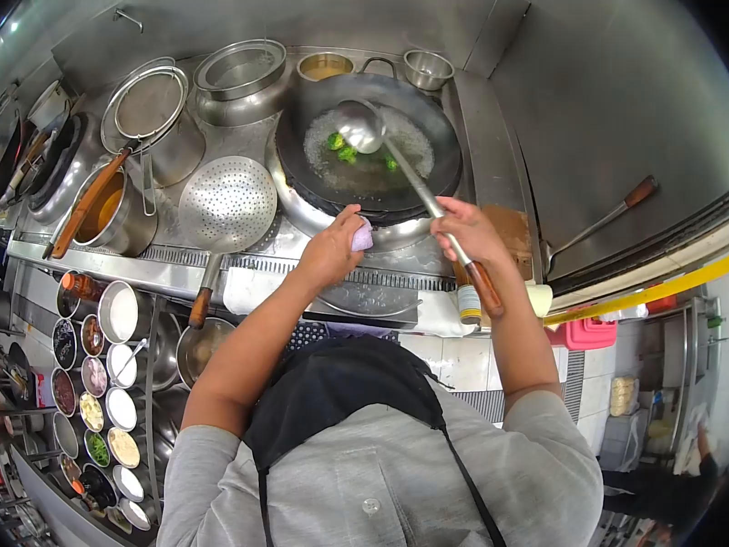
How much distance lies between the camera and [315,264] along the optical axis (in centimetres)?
42.3

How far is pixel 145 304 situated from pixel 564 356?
7.164ft

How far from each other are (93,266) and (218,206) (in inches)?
18.28

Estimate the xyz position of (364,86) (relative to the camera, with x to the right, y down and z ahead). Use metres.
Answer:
(0.008, -0.519, 0.655)

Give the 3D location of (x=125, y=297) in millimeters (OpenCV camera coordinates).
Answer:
(-597, 60, 510)

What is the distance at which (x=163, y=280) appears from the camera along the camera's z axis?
1.842ft

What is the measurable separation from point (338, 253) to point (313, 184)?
257 millimetres

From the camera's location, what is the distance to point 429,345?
137.5cm

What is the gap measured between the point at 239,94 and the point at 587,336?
5.305 ft

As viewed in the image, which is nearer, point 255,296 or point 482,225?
point 482,225

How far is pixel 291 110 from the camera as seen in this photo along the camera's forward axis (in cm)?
58.8

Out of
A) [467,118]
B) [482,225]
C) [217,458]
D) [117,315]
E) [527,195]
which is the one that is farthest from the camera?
[467,118]

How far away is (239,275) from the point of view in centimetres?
59.0

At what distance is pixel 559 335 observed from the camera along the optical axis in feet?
3.13

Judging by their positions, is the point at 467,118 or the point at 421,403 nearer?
the point at 421,403

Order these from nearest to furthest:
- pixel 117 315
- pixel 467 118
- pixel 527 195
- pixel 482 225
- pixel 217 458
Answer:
pixel 217 458, pixel 482 225, pixel 117 315, pixel 527 195, pixel 467 118

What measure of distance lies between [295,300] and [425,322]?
352 mm

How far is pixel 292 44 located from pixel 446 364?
1.68 metres

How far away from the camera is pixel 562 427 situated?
216 millimetres

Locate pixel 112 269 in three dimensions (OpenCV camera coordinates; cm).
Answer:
(-71.7, -1.3, 55.6)

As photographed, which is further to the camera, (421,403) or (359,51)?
(359,51)

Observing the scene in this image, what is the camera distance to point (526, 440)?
20.0 centimetres

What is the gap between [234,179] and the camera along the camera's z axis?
0.65m
